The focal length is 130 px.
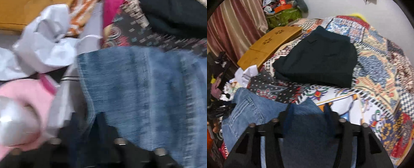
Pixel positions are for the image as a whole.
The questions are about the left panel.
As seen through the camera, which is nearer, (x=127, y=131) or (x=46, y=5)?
(x=127, y=131)

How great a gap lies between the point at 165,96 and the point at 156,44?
0.414 feet

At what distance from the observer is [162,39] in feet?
0.78

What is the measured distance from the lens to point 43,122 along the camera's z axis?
20.1 cm

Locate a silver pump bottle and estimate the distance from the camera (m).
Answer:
[11, 125], 0.123 m

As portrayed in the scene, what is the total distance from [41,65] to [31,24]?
69 millimetres

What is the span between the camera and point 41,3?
222mm

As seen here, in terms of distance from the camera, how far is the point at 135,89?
116 mm

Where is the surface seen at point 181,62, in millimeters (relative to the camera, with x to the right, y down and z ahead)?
(87, -23, 123)

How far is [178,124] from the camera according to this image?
0.10 m

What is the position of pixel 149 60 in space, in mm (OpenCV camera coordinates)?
(46, -23, 123)

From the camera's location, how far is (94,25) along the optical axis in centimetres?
22.2

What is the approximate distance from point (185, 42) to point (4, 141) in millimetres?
360

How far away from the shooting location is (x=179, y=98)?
0.365 feet

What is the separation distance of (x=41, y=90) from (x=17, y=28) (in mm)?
133

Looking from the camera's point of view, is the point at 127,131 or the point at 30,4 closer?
the point at 127,131

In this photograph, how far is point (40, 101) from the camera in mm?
208

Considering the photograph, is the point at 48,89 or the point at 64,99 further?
the point at 48,89
